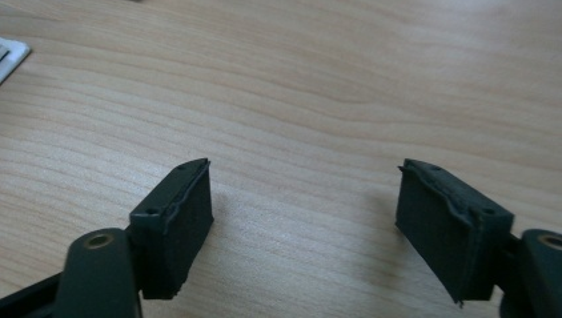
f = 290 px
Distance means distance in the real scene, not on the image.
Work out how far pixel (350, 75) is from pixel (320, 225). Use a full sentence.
distance from pixel (350, 75) to pixel (320, 225) is roughly 0.076 meters

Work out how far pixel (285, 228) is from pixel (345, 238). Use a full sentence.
distance from pixel (285, 228) to pixel (345, 238) is roughly 0.022 meters

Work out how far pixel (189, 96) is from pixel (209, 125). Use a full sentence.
distance from pixel (189, 96) to pixel (209, 125) is roughly 0.019 meters

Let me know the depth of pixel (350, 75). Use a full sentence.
Pixel (350, 75) has a depth from the camera of 0.141 meters.

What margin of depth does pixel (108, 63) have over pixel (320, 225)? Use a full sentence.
Seen from the camera, pixel (108, 63) lies further off than pixel (320, 225) by about 0.031 meters.

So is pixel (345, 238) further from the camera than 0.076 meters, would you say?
yes

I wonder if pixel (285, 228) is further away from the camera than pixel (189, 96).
no

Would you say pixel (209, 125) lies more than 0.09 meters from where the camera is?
yes

